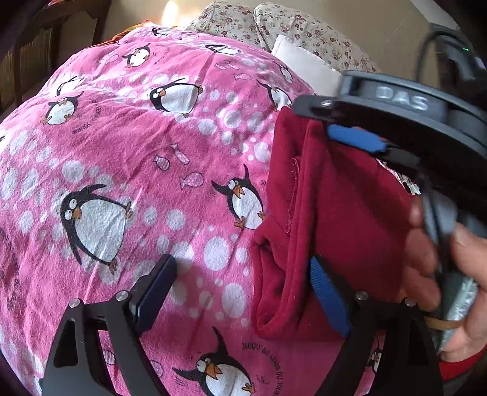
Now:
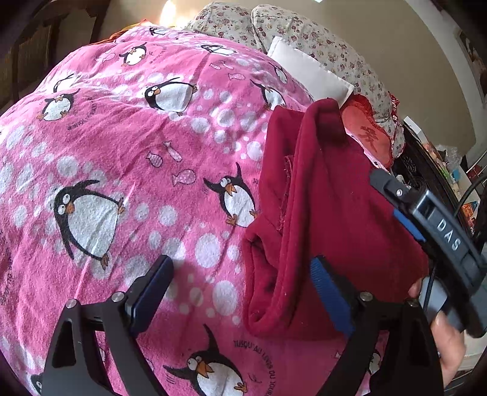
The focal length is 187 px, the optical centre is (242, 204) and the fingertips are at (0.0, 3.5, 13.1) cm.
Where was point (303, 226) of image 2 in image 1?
[310, 229]
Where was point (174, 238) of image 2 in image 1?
[182, 243]
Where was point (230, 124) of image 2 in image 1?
[237, 125]
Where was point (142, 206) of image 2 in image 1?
[150, 211]
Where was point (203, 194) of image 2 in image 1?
[211, 197]
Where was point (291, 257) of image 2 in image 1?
[299, 259]
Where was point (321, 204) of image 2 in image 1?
[328, 206]
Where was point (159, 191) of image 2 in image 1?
[167, 195]
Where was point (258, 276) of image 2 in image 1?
[267, 278]
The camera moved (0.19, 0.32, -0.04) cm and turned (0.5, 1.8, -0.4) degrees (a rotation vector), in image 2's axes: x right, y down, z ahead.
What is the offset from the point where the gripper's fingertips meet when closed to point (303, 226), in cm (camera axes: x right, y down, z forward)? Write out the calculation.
Match in image 1: (310, 229)
Lens distortion: small
Without the rotation = (310, 229) rotated by (-0.5, -1.8, 0.4) degrees = (303, 231)
Shift in y = 231 - 226 = 5 px, too small to triangulate
Depth by eye ≈ 12.0 cm
Right of the camera ≈ 4.1 cm
Down from the camera ≈ 1.5 cm
From the fingertips = (right, down, depth) - fingertips = (4.1, 1.5, 12.0) - (0.0, 3.5, 13.1) = (4.1, -2.0, -1.1) cm
Between the fingers? no
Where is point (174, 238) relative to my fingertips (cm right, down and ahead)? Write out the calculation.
Match in image 1: (182, 243)
Lens distortion: small
Without the rotation = (182, 243) rotated by (-0.5, -1.8, 0.4) degrees = (175, 245)
Shift in y = 245 - 238 = 7 px, too small to triangulate
Depth by eye ≈ 11.7 cm
Right of the camera ≈ -4.5 cm
Down from the camera ≈ 2.3 cm
From the fingertips = (right, down, depth) - fingertips = (-4.5, 2.3, 11.7) - (0.0, 3.5, 13.1) = (-4.5, -1.2, -1.4) cm
Between the fingers? maybe
